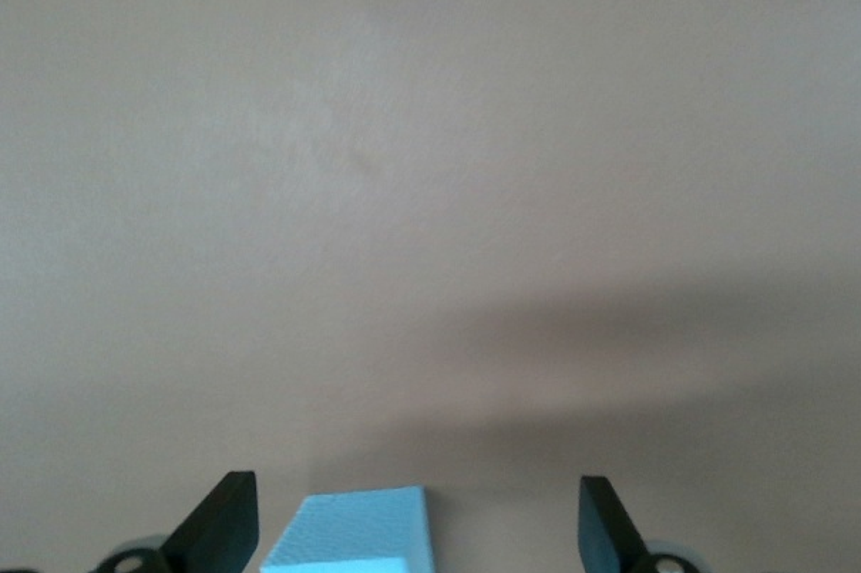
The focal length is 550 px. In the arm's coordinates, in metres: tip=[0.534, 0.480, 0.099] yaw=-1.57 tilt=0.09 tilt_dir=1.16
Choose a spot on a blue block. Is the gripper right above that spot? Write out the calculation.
Blue block: pixel (353, 558)
Where the gripper would land: (451, 396)
Gap right in the picture ~ -0.031 m
Gap up in the picture ~ -0.042 m
Picture right, in the arm's axes = (cos(yaw), sin(yaw)) = (cos(-1.57), sin(-1.57)) = (0.001, -1.000)
Picture up, in the arm's axes = (-sin(yaw), cos(yaw)) = (1.000, 0.001)
Move = gap right * picture right + gap up * picture up = -0.031 * (0.001, -1.000) + (-0.042) * (1.000, 0.001) = (-0.042, 0.031) m
Goal = tip + move = (0.534, 0.480) + (-0.042, 0.031) = (0.492, 0.511) m
Distance to move = sqrt((-0.042)**2 + 0.031**2) = 0.052 m
Lined up (within 0.02 m)? 0.052 >= 0.02, so no
